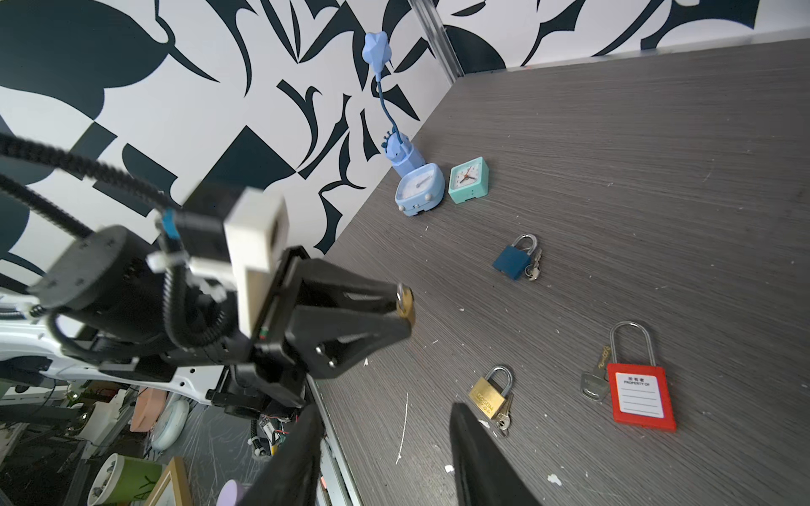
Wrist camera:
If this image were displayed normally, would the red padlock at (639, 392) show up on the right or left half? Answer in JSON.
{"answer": "right"}

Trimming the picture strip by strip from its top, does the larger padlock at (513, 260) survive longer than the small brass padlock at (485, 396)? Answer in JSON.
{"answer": "no"}

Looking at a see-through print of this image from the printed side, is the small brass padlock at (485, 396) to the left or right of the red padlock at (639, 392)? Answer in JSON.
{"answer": "left"}

